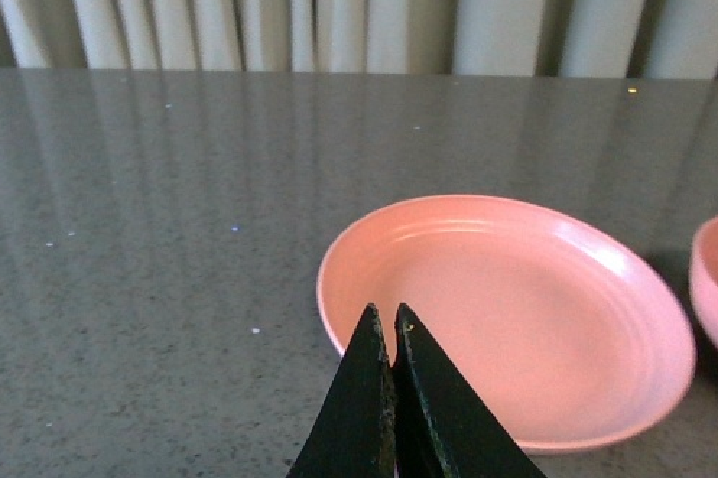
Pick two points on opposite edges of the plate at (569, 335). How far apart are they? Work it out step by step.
True size ~ 19.1 cm
Opposite edges: (348, 227), (677, 401)
Size in the image = sqrt((677 - 348)**2 + (401 - 227)**2) = 372 px
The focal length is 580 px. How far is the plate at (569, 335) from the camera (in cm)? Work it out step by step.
Distance from the camera = focal length * true size / size in the image = 580 * 19.1 / 372 = 29.8 cm
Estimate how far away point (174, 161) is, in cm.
50.5
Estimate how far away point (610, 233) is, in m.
0.411
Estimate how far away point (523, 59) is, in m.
0.676
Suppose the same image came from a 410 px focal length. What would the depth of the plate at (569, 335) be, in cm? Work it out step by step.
Distance from the camera = focal length * true size / size in the image = 410 * 19.1 / 372 = 21.1 cm
